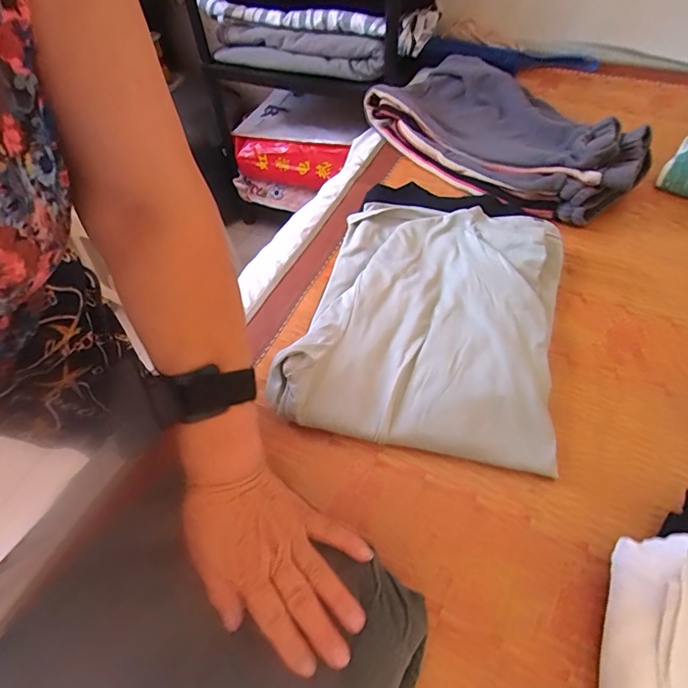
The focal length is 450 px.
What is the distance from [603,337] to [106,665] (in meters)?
0.543

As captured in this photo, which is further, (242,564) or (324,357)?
(324,357)

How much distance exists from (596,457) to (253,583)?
33.3cm

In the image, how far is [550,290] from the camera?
525 millimetres

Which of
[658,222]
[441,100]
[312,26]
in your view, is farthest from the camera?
[312,26]

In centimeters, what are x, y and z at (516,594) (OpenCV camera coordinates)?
(14.0, 20.3, 36.5)

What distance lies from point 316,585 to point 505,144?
0.694m

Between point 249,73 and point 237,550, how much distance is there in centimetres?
110.7

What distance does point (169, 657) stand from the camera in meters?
0.319

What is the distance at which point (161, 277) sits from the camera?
11.37 inches

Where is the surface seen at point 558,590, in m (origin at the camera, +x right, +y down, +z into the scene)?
(0.175, 0.201, 0.366)

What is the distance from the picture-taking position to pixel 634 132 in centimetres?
60.6

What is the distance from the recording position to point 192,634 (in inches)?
12.84

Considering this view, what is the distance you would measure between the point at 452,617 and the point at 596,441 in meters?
0.218

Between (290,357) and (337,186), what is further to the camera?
(337,186)

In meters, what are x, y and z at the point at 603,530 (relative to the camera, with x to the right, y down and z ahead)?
(0.224, 0.161, 0.389)

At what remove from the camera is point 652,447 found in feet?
1.406

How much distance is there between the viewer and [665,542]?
0.346m

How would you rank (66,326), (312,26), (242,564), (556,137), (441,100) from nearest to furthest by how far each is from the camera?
1. (242,564)
2. (66,326)
3. (556,137)
4. (441,100)
5. (312,26)

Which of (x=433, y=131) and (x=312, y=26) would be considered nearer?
(x=433, y=131)

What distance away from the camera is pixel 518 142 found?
70.9 cm

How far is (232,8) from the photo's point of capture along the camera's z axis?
101.1 cm

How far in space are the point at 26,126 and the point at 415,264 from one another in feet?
1.365
